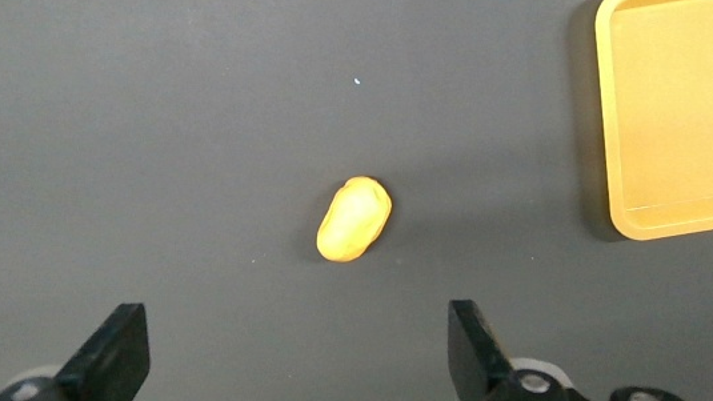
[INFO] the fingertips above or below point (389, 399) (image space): above
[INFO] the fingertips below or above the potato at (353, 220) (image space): below
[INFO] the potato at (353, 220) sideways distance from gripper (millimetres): 31 right
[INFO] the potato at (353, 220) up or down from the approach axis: down
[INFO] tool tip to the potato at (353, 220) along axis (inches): 13.3
